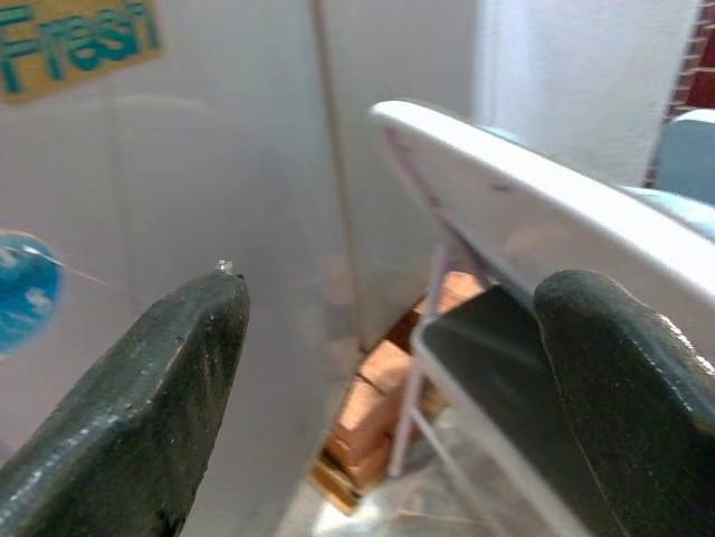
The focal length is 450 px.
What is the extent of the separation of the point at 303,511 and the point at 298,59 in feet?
2.524

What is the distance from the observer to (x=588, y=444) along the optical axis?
3.23 inches

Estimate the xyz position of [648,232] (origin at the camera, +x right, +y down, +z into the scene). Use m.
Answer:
(0.148, -0.016, 0.231)

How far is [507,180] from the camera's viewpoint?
28.9 cm

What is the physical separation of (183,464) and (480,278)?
0.619 meters

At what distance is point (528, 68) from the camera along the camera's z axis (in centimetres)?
78.0

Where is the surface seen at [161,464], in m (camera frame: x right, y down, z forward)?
(-0.027, 0.027, 0.062)

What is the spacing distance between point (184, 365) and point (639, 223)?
24.3 cm

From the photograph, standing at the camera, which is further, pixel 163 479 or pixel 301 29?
pixel 301 29

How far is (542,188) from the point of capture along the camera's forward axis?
0.268 metres

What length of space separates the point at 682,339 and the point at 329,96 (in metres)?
0.565

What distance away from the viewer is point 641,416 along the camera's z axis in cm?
6.6

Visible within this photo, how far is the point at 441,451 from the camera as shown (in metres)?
0.773

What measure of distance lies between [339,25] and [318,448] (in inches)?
27.53

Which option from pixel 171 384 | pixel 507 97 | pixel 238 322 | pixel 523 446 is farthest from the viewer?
pixel 507 97

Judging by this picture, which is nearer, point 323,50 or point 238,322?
point 238,322

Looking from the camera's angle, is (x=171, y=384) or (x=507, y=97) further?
(x=507, y=97)

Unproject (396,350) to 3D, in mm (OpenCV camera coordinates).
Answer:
(74, 166, 878)

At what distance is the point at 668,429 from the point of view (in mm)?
62

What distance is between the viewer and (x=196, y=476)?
0.075m

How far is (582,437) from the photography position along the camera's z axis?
0.084 metres

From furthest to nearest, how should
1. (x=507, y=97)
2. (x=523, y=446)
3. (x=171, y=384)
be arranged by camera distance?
(x=507, y=97)
(x=523, y=446)
(x=171, y=384)

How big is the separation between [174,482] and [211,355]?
0.019 meters
